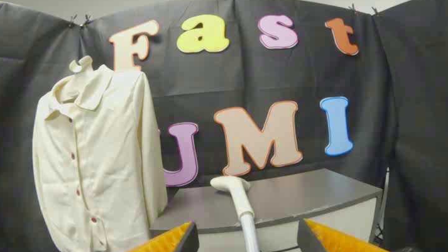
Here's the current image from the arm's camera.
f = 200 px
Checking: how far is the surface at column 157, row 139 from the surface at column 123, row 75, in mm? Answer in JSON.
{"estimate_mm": 210}
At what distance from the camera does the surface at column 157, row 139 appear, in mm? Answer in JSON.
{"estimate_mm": 492}
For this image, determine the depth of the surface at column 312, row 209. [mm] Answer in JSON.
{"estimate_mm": 359}
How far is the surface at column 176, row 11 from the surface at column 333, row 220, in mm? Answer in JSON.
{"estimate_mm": 1192}
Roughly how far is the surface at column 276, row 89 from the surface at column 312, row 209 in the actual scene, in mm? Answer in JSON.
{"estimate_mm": 623}
